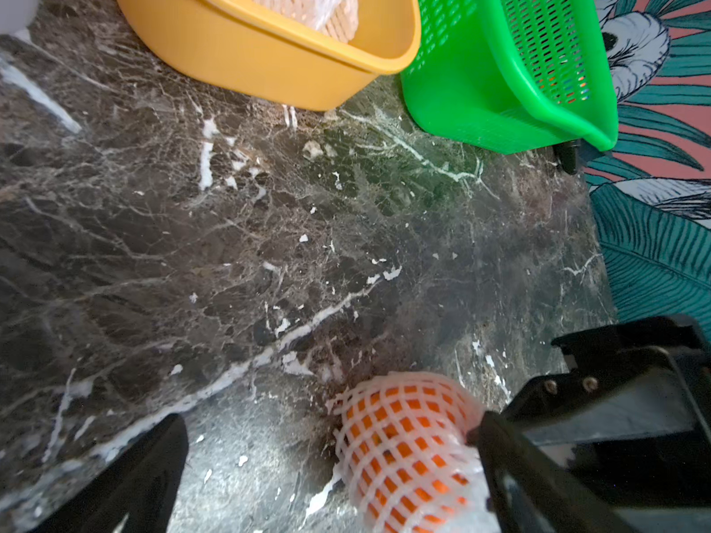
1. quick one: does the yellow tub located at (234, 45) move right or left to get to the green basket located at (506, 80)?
right
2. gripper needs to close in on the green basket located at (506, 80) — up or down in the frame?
up
